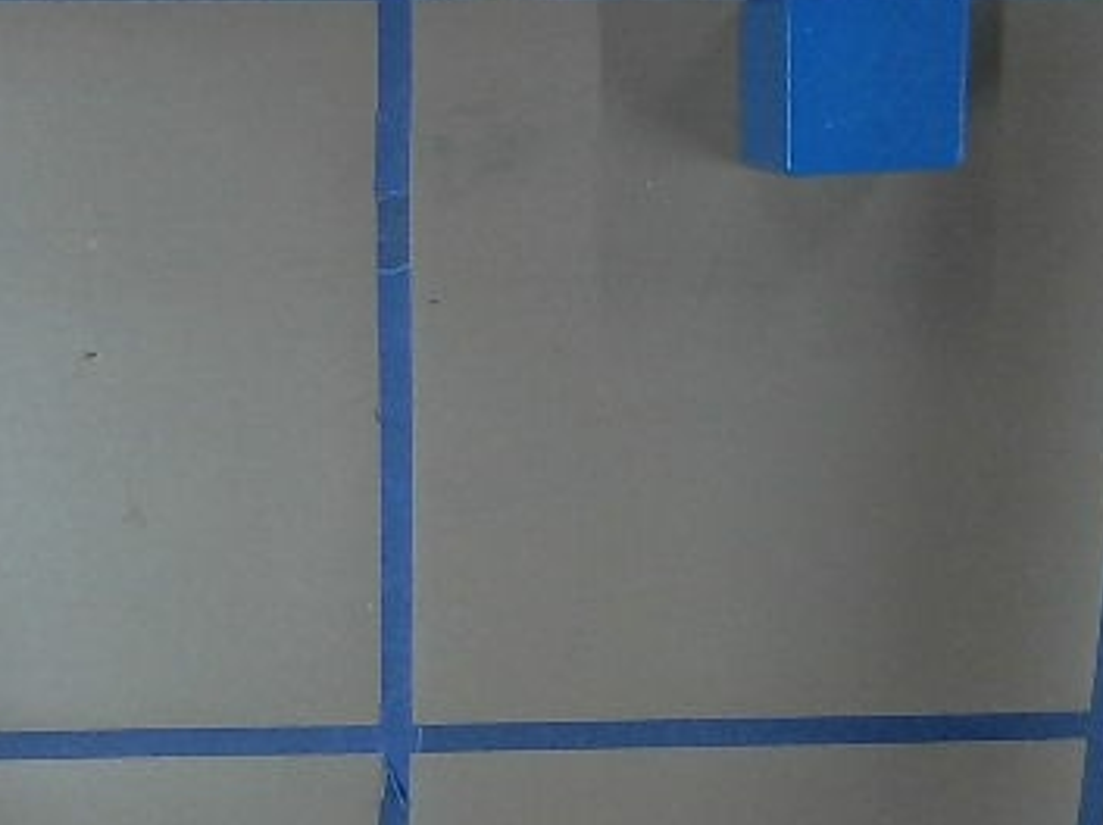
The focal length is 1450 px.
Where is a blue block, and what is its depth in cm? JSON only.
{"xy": [854, 70], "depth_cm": 38.7}
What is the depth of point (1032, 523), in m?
0.47
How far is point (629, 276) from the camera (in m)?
0.45
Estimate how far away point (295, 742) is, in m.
0.48
